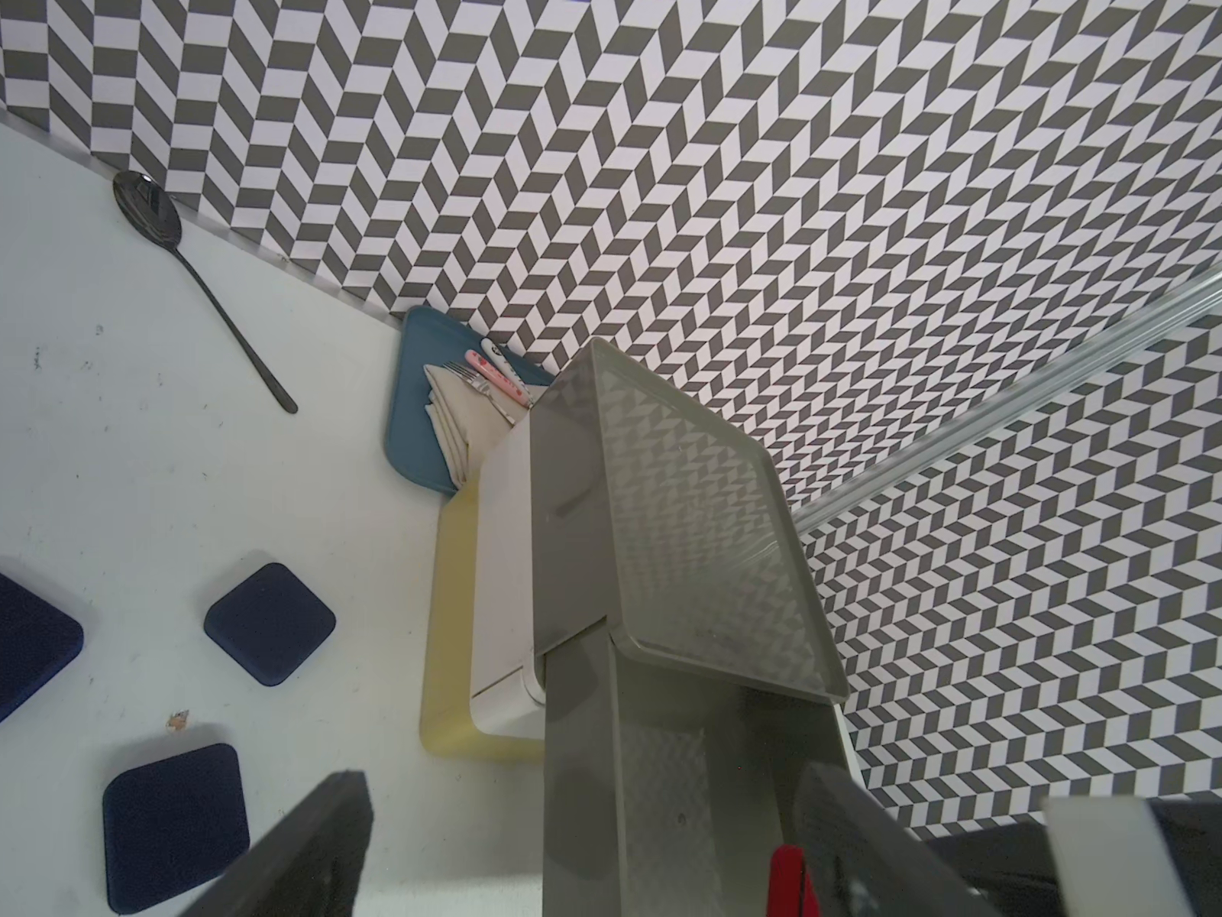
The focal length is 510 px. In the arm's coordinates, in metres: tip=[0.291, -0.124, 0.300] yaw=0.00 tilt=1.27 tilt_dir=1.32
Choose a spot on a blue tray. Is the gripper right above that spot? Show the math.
Blue tray: at (411, 413)
Going straight down, the gripper lands at: (220, 901)
Error right in the picture ≈ 0.024 m
Error up in the picture ≈ 0.340 m
Picture right, in the arm's axes = (cos(yaw), sin(yaw)) = (cos(0.00), sin(0.00)) = (1.000, 0.000)
Picture up, in the arm's axes = (-sin(yaw), cos(yaw)) = (0.000, 1.000)
Move = error right * picture right + error up * picture up = 0.024 * (1.000, 0.000) + 0.340 * (0.000, 1.000) = (0.024, 0.340) m
New position = tip + move = (0.291, -0.124) + (0.024, 0.340) = (0.315, 0.216) m
Length of the move = sqrt(0.024^2 + 0.340^2) = 0.341 m
Lined up (within 0.02 m)? 0.341 >= 0.02, so no
